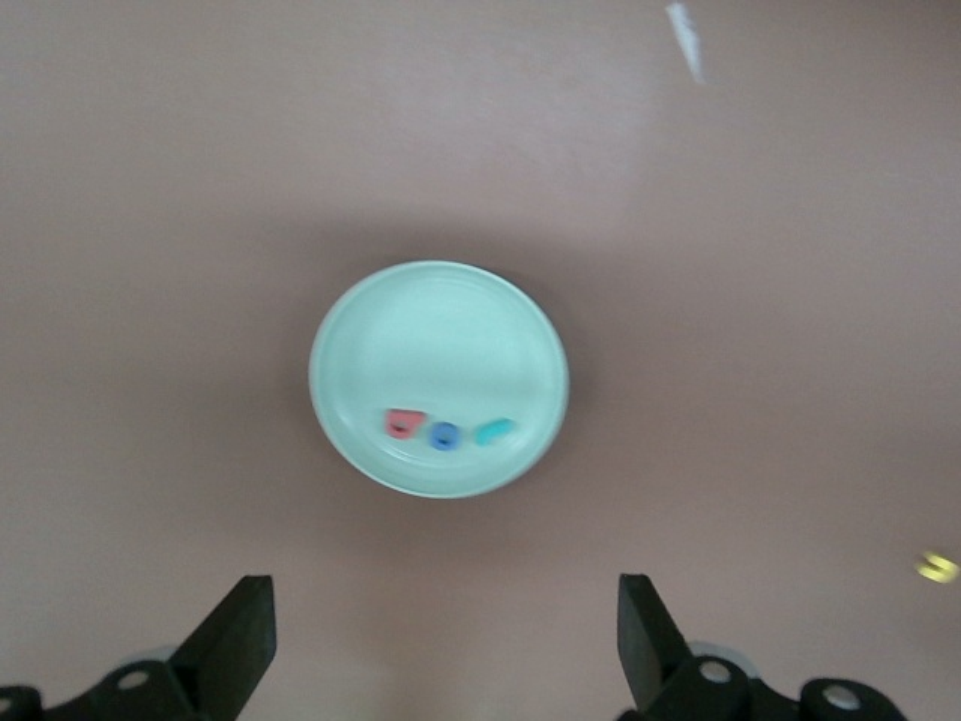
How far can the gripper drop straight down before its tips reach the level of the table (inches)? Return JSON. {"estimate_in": 12.3}
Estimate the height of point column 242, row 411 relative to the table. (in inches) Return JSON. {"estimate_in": 0.0}
